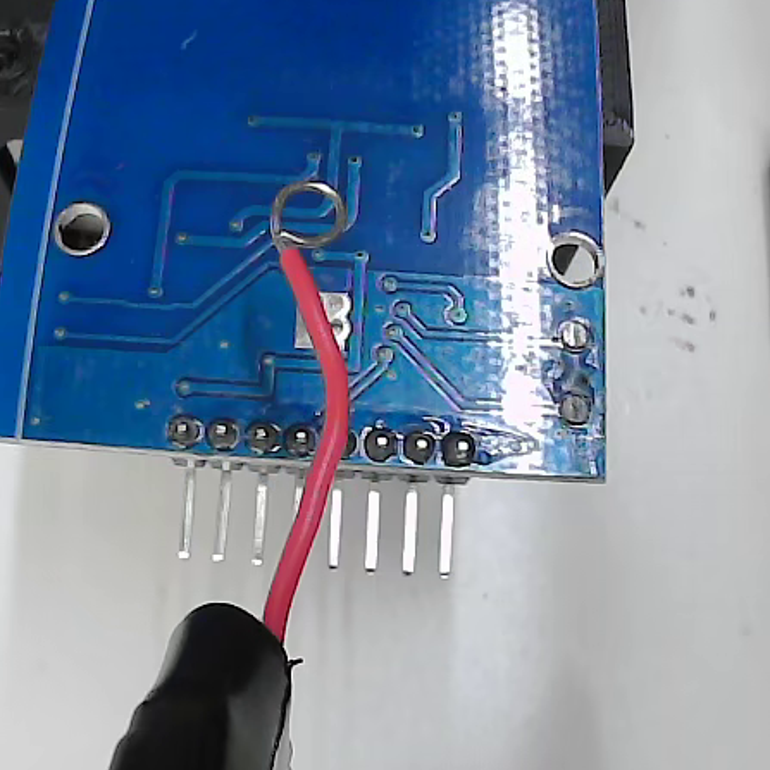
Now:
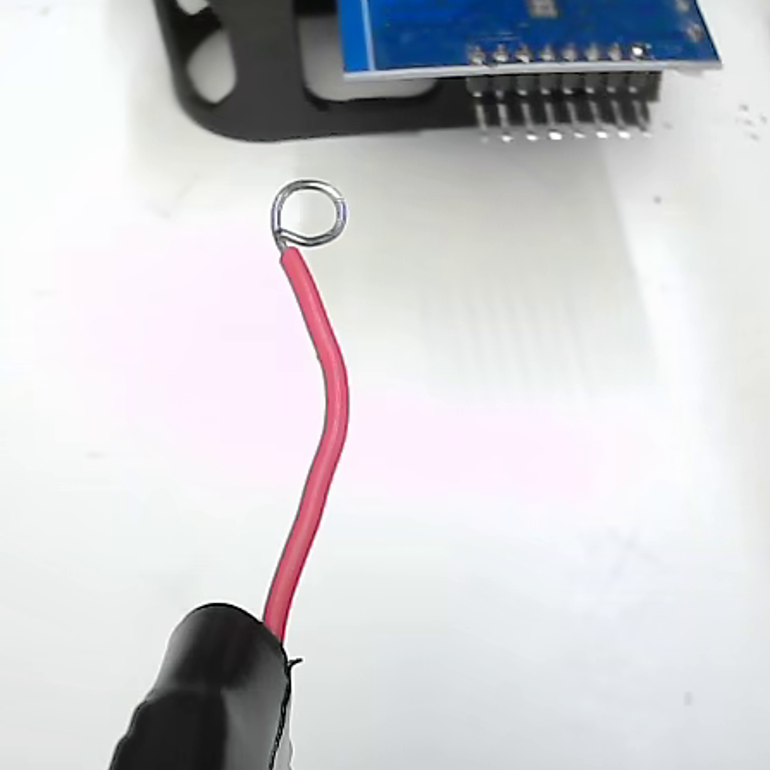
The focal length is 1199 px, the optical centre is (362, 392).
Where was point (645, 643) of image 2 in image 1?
out of view
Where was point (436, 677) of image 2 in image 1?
out of view
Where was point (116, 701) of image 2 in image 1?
out of view
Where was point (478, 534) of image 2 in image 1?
out of view
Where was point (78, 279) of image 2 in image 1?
out of view
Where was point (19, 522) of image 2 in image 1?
out of view
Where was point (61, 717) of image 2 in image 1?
out of view
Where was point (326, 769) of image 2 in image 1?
out of view
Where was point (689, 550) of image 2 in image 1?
out of view
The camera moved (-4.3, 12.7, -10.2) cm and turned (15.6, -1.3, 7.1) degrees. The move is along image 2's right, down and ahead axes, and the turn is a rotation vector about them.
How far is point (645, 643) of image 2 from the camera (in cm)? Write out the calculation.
Same point in image 1: out of view, so can't triangulate
Depth by eye ≈ 26.7 cm
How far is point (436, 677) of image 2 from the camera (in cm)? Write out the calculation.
Same point in image 1: out of view, so can't triangulate
Depth by eye ≈ 26.6 cm
